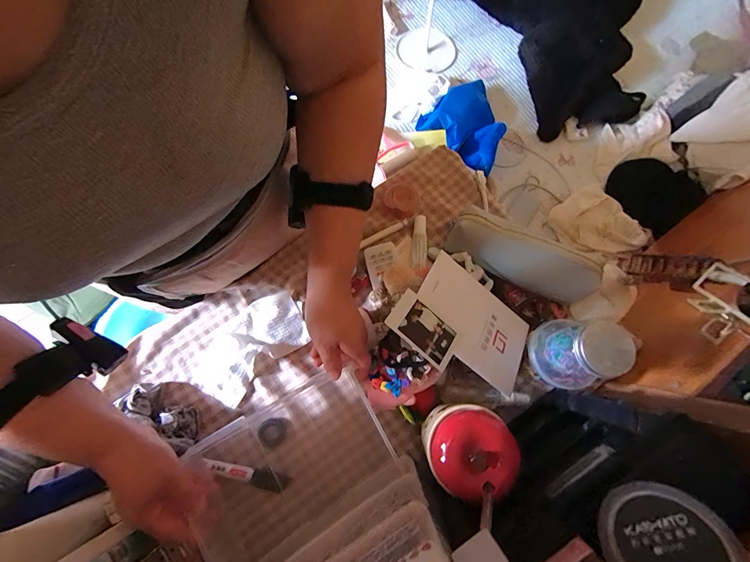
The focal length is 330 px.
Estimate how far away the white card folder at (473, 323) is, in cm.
40.1
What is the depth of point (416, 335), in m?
0.36
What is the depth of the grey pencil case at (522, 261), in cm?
45.3
